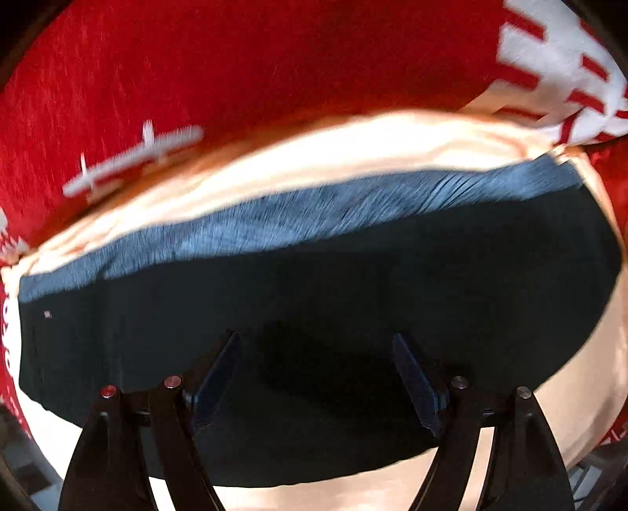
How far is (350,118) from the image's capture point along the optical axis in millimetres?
164

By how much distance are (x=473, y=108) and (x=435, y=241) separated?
0.139 meters

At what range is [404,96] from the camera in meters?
0.146

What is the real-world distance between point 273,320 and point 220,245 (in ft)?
0.219

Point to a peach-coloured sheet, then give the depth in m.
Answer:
(353, 146), 0.170 m

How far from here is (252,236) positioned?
0.542 feet

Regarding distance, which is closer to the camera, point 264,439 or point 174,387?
point 174,387

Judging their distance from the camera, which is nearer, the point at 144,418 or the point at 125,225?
the point at 144,418

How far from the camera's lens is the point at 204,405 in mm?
73

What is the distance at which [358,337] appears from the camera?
144mm

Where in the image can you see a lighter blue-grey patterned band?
(314, 212)

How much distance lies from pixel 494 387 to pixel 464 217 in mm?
124

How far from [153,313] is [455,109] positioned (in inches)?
12.20

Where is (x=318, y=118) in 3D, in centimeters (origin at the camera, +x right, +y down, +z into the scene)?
(0.2, -11.3, 16.1)

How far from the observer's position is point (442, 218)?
15.5 centimetres

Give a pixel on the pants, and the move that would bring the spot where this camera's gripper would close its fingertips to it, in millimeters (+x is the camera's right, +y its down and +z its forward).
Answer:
(353, 295), offset (25, -17, 20)

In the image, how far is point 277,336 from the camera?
150mm

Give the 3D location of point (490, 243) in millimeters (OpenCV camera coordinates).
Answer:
(130, -17, 145)

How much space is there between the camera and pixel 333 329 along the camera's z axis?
0.147 metres

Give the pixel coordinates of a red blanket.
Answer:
(275, 71)
